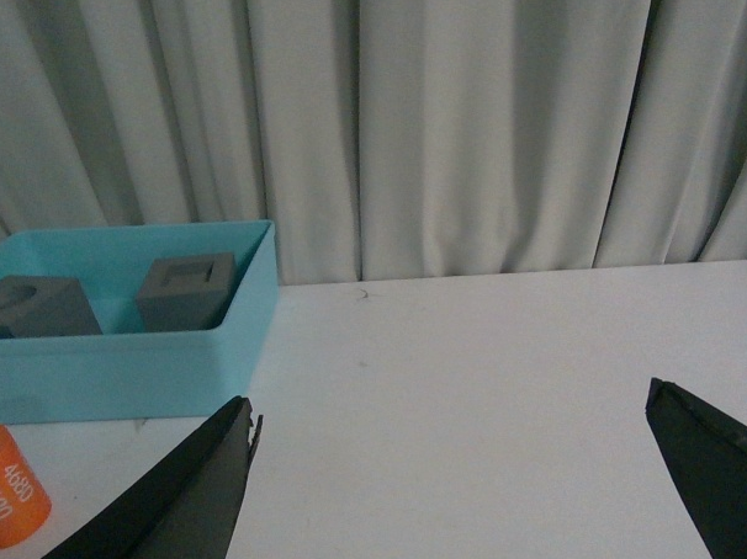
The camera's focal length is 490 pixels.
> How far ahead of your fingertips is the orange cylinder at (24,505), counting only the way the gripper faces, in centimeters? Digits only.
15.0
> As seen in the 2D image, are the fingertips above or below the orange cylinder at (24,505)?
above
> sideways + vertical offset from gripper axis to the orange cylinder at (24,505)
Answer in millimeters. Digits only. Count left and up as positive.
(+274, -242)
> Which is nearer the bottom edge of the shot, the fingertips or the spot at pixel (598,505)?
the spot at pixel (598,505)
